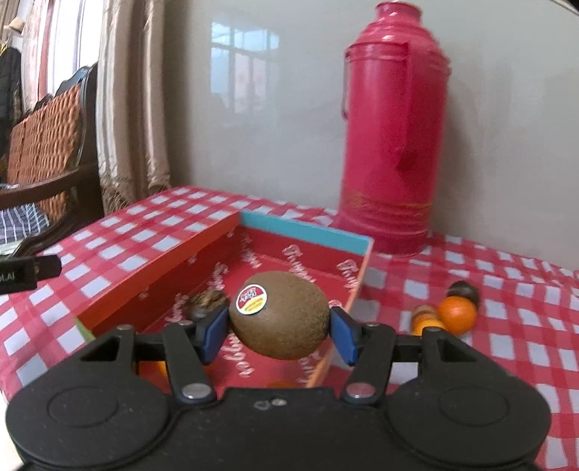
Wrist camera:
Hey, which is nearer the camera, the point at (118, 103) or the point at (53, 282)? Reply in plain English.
The point at (53, 282) is in front.
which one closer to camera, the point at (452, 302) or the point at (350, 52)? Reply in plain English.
The point at (452, 302) is closest.
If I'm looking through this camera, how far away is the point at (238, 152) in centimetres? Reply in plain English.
60.1 centimeters, roughly.
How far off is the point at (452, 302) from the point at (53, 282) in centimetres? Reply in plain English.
Just about 47.3 centimeters.
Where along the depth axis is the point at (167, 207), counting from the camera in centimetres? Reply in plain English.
Maybe 50.4 centimeters.
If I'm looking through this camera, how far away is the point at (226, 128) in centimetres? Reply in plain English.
59.2 centimeters, roughly.
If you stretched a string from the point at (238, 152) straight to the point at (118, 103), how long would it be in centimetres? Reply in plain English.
Around 32.8 centimeters, point to point.
